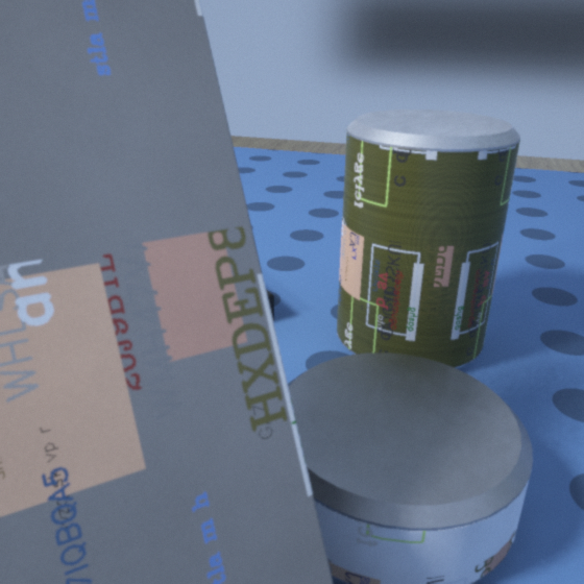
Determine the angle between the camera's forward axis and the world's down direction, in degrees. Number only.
64
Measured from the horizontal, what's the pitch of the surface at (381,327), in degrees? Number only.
90
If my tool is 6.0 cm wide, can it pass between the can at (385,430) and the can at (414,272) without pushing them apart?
no
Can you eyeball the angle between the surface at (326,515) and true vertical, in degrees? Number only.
0
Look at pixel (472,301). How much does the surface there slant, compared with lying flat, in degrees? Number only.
90
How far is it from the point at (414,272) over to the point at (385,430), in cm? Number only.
8.5
